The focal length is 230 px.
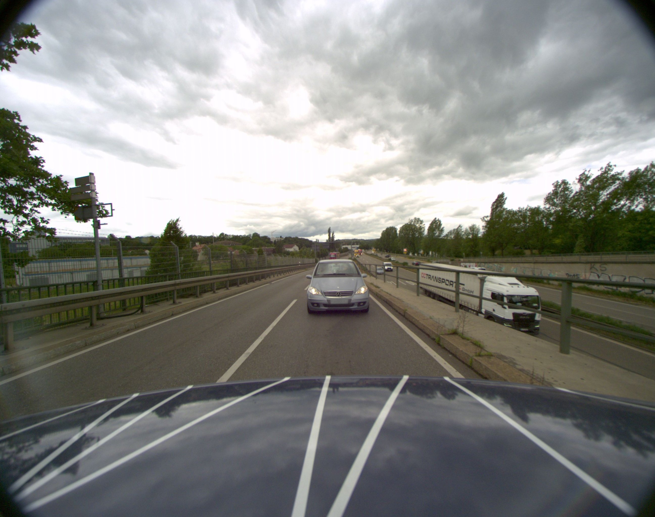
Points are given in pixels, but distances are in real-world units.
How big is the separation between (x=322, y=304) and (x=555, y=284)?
45.9 metres

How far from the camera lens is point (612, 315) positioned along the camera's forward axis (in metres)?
20.9

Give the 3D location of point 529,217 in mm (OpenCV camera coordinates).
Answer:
(41304, -8871, 47462)

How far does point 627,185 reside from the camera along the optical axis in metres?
38.8

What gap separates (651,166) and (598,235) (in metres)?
13.1

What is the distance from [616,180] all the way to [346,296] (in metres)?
61.3

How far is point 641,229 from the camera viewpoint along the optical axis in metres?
32.3

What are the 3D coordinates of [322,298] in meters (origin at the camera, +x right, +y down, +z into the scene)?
(-0.17, 1.01, 6.27)

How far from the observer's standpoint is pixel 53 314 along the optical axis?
4.37 meters

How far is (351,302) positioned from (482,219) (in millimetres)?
71629

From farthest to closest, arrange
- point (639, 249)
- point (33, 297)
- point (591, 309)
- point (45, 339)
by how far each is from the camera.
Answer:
point (639, 249)
point (591, 309)
point (45, 339)
point (33, 297)

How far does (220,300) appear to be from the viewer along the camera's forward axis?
968 centimetres

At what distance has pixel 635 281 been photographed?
26.0 metres

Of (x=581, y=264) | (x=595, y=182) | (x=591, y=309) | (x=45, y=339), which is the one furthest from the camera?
(x=595, y=182)

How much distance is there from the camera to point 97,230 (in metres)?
5.71

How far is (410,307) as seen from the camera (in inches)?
272

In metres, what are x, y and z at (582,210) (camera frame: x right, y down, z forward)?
(46.56, -9.27, 42.18)

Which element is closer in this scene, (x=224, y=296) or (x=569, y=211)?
(x=224, y=296)

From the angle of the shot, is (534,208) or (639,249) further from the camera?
(534,208)

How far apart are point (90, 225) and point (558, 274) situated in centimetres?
5059

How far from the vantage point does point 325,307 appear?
6.23m

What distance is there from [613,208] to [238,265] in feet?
206

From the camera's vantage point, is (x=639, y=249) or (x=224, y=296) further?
(x=639, y=249)
